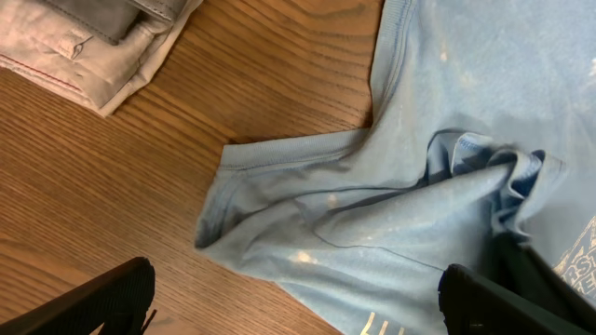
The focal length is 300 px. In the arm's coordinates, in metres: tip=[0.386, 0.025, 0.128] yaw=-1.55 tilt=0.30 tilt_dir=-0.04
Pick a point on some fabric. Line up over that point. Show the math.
Fabric: pixel (345, 213)
Spot straight below the gripper: (294, 186)
Gap right in the picture ≈ 0.038 m
Gap up in the picture ≈ -0.021 m
Picture right, in the arm's axes = (cos(yaw), sin(yaw)) = (cos(-1.55), sin(-1.55)) = (0.021, -1.000)
Picture up, in the arm's axes = (-sin(yaw), cos(yaw)) = (1.000, 0.021)
Move = gap right * picture right + gap up * picture up = 0.038 * (0.021, -1.000) + (-0.021) * (1.000, 0.021) = (-0.020, -0.038) m
Target = tip + move = (0.386, 0.025) + (-0.020, -0.038) = (0.366, -0.013) m
Length of the move = sqrt((-0.020)^2 + (-0.038)^2) = 0.043 m
Lined up already (within 0.02 m)? 0.043 >= 0.02, so no
